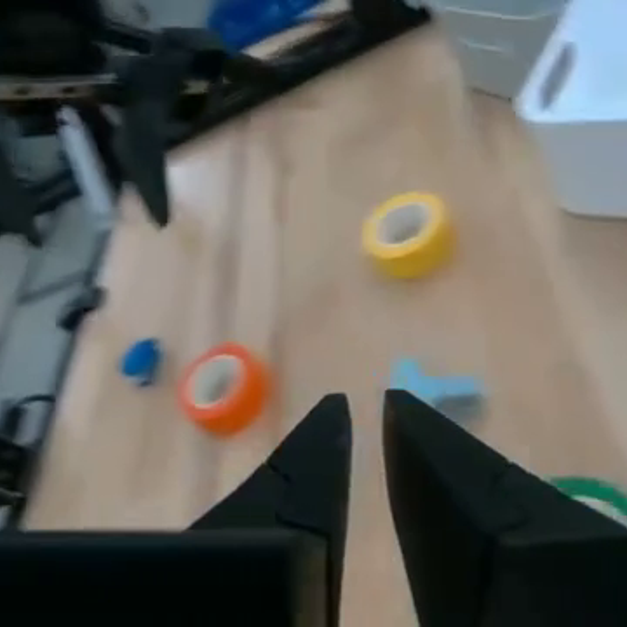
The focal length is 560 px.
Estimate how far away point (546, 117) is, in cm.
30.7
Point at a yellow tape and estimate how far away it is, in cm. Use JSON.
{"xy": [408, 229], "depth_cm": 40.5}
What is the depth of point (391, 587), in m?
0.282
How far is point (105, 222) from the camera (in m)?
0.674
